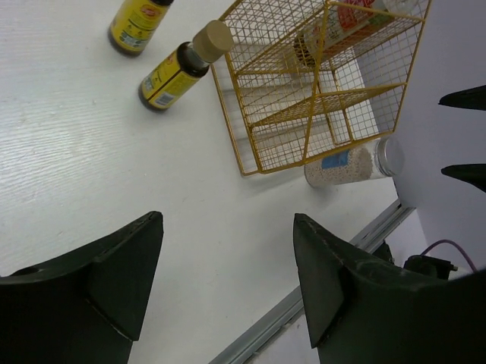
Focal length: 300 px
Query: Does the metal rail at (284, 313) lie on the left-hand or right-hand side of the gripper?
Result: right
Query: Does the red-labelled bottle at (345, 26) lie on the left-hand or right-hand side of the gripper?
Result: right
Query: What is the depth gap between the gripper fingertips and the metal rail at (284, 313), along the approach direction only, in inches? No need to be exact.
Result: 2
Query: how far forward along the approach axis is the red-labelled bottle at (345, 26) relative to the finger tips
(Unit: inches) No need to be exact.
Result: 14
